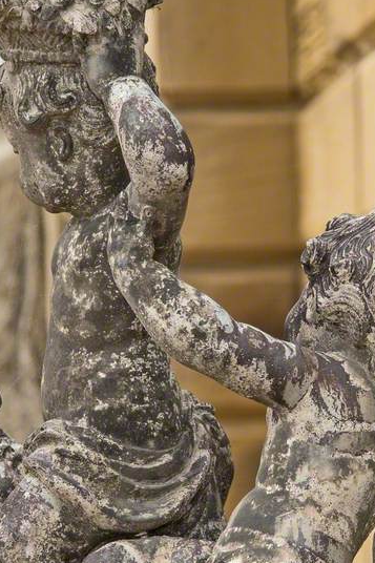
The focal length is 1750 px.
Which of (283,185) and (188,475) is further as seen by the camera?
(283,185)

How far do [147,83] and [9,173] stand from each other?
4860mm

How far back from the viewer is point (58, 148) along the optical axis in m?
2.41

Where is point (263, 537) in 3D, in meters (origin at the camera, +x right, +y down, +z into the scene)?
(0.10, 0.33, 2.27)

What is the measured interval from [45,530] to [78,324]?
0.29 meters

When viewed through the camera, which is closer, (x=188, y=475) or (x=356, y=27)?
(x=188, y=475)

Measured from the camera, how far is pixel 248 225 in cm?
669

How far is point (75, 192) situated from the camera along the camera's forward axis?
2.42 m

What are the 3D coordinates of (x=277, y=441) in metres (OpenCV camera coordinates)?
(0.12, 0.21, 2.32)

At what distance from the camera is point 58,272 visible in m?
2.44

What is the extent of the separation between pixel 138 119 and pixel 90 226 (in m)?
0.20

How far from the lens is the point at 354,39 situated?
599cm

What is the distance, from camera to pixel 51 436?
2381 mm

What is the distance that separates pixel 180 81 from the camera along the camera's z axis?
6523 mm

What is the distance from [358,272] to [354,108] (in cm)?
375

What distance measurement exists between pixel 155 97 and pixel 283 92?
4.45 metres

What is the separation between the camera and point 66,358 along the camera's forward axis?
7.95 feet

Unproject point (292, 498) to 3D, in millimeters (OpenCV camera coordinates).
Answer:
(138, 285, 2288)

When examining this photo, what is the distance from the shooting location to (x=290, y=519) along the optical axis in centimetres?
227

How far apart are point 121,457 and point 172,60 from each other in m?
4.27

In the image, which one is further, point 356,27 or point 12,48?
point 356,27
